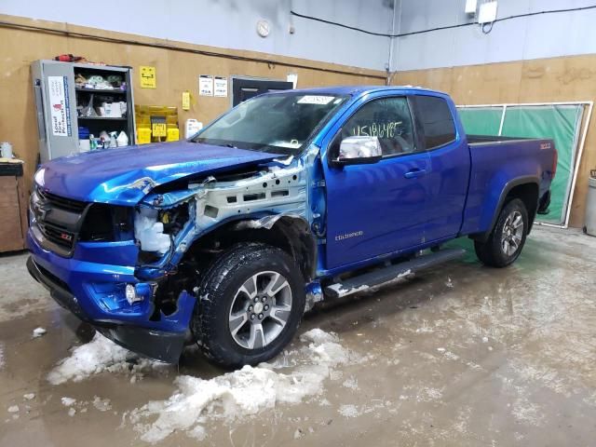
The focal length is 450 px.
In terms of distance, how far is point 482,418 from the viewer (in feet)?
8.31

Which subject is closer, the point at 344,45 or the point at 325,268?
the point at 325,268

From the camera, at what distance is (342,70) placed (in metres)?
9.05

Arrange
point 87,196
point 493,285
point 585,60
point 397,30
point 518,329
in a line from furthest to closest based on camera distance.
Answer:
point 397,30, point 585,60, point 493,285, point 518,329, point 87,196

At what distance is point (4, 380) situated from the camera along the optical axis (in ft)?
9.02

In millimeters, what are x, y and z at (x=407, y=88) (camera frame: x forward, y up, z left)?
(3863, 1147, -933)

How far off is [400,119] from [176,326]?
7.91 feet

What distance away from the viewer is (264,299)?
2.87 m

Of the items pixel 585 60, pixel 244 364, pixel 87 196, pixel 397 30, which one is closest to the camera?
pixel 87 196

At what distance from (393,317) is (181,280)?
1910 mm

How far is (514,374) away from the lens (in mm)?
2990

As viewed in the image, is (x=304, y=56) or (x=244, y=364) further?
(x=304, y=56)

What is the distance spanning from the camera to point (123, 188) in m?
2.34

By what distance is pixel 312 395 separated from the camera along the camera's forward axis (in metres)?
2.67

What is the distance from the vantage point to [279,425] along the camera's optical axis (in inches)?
94.8

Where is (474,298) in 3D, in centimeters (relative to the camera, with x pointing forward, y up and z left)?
(427, -71, -166)

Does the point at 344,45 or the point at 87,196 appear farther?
the point at 344,45

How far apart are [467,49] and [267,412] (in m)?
8.24

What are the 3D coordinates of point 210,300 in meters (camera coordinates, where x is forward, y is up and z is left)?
(2.59, -0.44, 0.50)

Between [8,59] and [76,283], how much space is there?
4.32 m

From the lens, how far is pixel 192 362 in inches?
117

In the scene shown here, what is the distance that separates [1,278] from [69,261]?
2.50 metres

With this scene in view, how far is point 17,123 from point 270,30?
4.23 metres
